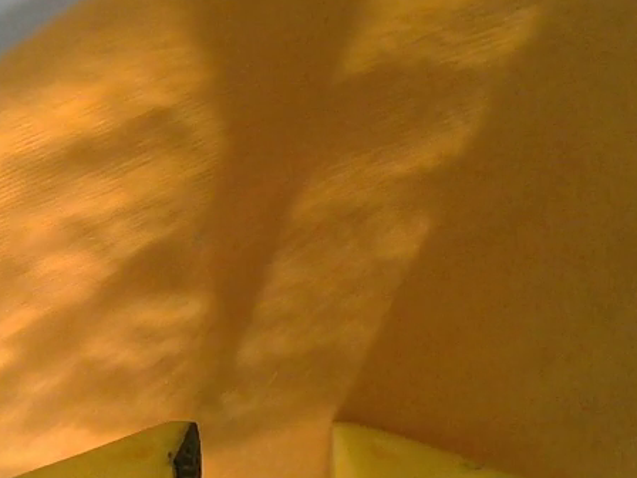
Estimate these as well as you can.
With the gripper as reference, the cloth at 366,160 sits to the right.
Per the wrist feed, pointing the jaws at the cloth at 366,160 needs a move up.
